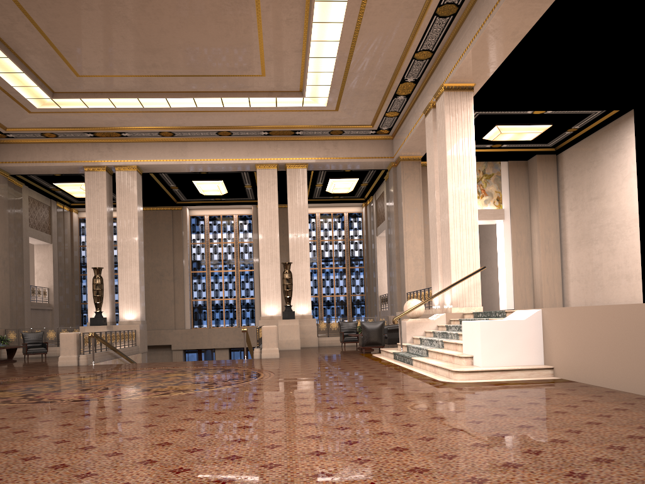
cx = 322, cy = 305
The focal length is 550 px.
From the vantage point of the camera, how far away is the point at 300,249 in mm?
19198

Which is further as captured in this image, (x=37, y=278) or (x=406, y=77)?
(x=37, y=278)

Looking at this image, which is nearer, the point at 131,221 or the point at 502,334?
the point at 502,334

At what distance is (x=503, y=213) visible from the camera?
19.6 meters

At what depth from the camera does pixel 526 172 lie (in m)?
19.8

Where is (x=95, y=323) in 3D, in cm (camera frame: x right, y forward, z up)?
(-704, 1720, -55)

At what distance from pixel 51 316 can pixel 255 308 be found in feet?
28.2

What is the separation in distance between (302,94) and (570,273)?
34.7 feet

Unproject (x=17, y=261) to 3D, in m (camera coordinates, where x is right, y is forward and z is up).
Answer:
(-11.05, 20.13, 1.59)

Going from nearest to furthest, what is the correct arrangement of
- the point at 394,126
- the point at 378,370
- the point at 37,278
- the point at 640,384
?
the point at 640,384
the point at 378,370
the point at 394,126
the point at 37,278

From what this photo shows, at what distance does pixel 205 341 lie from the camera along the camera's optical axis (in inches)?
991

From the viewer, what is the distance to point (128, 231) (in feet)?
61.7

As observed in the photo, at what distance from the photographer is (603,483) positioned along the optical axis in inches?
115

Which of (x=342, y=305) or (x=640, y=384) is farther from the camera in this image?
(x=342, y=305)

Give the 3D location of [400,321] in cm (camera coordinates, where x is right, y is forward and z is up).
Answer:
(173, 1222, -34)

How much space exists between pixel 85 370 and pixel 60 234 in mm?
14565

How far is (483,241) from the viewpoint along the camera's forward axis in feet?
87.2

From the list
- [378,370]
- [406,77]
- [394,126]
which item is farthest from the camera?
[394,126]

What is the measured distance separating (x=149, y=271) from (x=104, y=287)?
6.79 meters

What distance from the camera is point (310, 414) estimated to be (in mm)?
5327

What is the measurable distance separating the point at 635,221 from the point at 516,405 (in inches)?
479

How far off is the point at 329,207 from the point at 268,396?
2077 cm

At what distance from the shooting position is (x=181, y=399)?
6.76 metres
